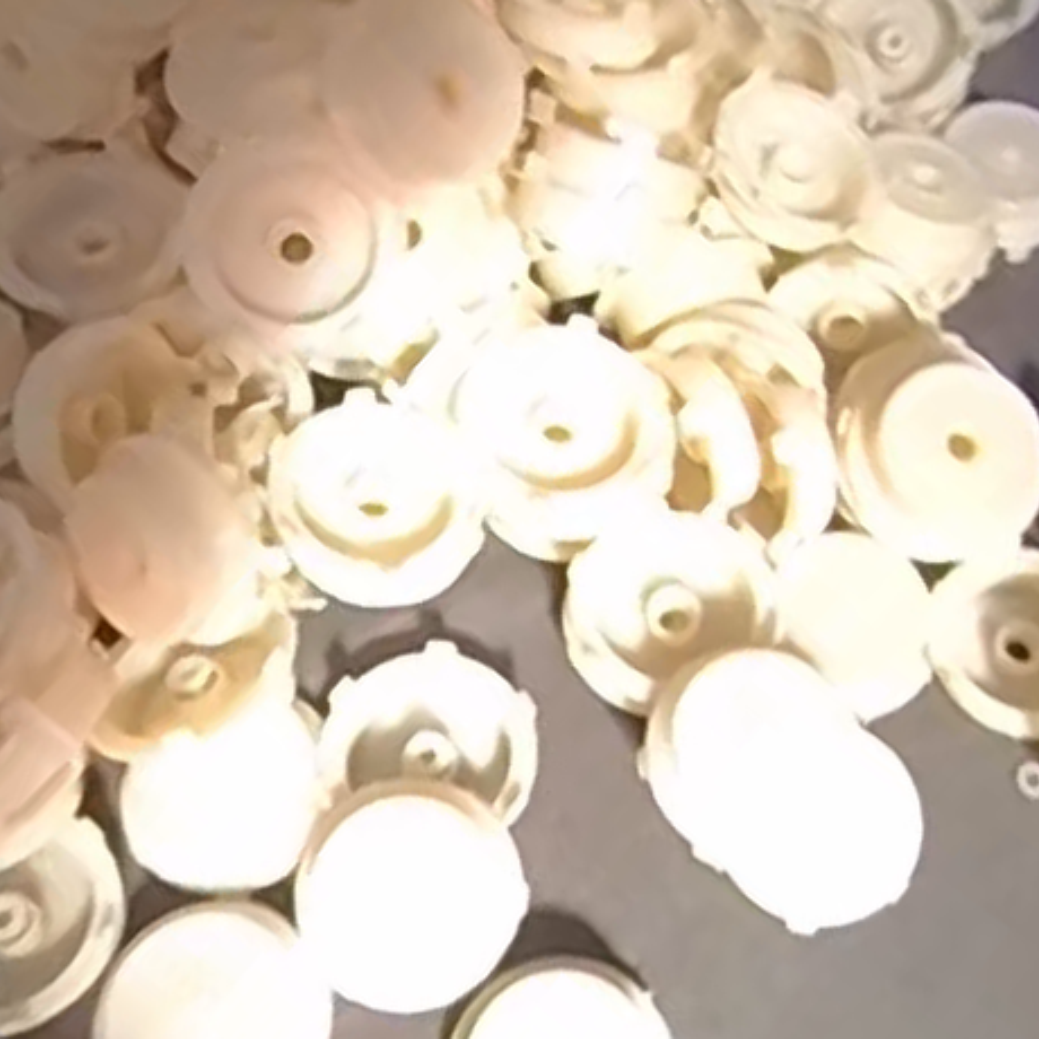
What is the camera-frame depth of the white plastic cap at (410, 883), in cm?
37.2
